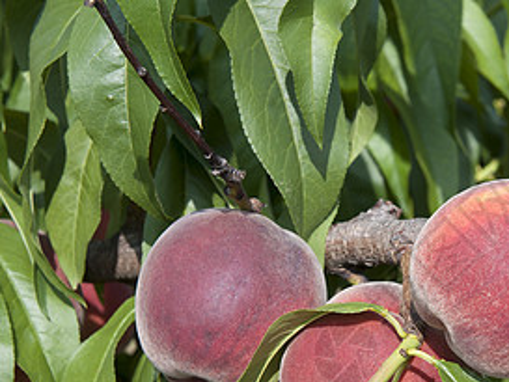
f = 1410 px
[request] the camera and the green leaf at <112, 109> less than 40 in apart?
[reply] Yes.
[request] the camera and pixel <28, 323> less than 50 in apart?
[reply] Yes.
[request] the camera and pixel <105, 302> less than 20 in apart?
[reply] No.
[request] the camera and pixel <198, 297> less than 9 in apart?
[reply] No.
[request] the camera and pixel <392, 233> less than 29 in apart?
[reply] Yes.
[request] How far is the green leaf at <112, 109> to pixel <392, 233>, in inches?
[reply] That's roughly 4.5 in.
